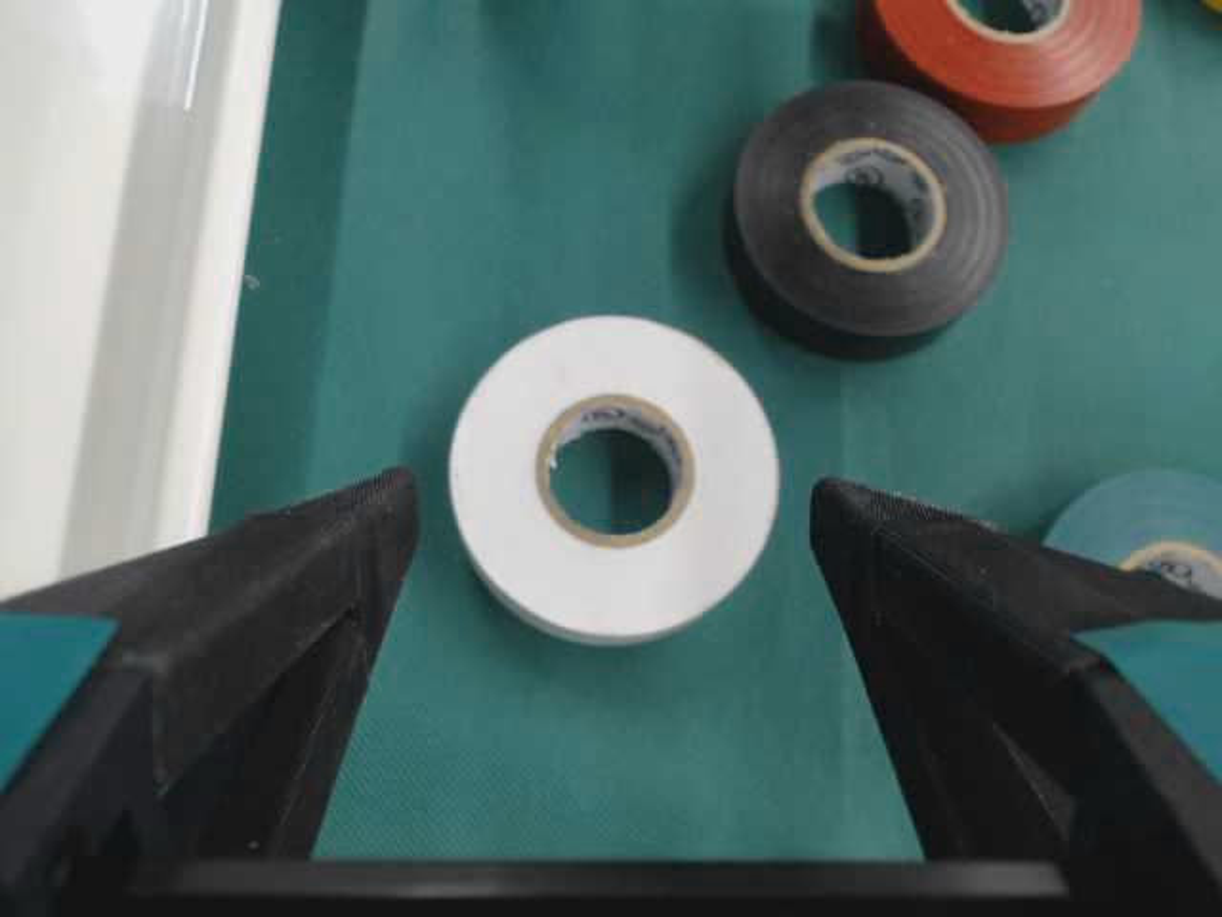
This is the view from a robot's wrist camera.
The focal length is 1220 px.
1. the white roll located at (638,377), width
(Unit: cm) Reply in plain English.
roughly 7.4 cm
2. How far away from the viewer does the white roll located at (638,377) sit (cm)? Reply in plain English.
About 28.3 cm from the camera.
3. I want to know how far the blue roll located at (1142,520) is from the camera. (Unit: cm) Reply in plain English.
The camera is 28.3 cm from the blue roll located at (1142,520).
